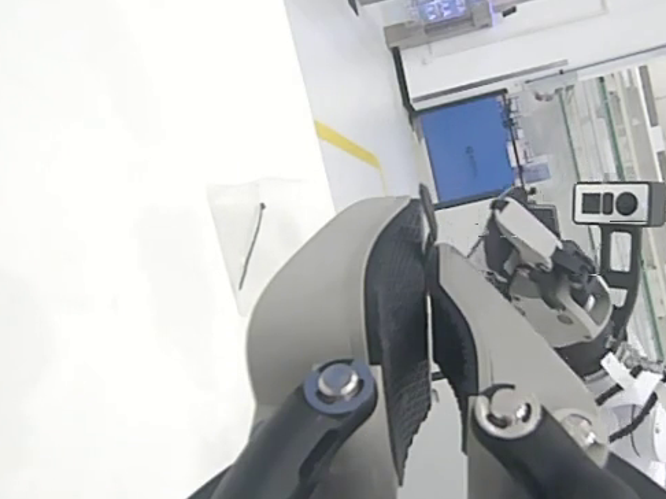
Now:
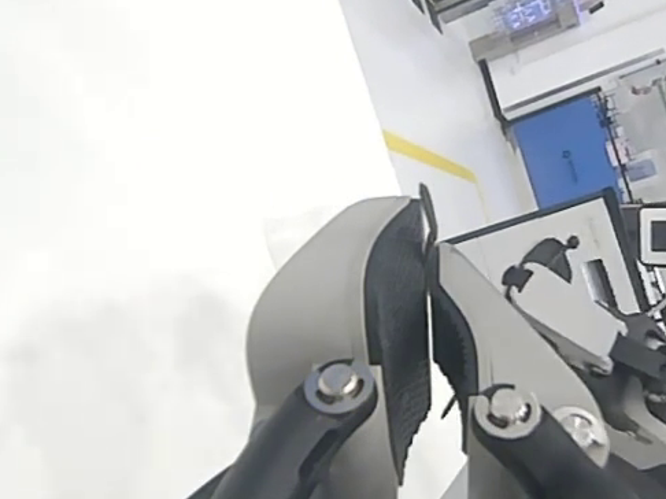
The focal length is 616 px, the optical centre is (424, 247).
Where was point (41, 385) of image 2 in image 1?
out of view
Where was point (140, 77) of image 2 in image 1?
[92, 45]
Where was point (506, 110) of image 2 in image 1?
[414, 100]
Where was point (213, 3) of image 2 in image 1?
out of view
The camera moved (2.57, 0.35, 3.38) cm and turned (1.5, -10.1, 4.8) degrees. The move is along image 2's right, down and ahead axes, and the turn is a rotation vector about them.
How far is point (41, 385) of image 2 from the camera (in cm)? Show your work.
Same point in image 1: out of view, so can't triangulate
Depth ≈ 23.2 cm
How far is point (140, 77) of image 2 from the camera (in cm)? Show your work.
Same point in image 1: (92, 45)
Lens distortion: small
Corrected for the turn = (92, 45) rotated by (-1.5, 10.1, -4.8) degrees = (210, 99)
Disparity in x = 210 - 140 = 70 px
Pixels from centre = 210 - 424 = -214 px
Depth = (focal length × move right - pixels from centre × move ahead) / disparity = (616 × 2.57 - (-214) × 3.38) / 70 = (1583.12 - (-723.32)) / 70 = 2306.44 / 70 = 32.9 cm
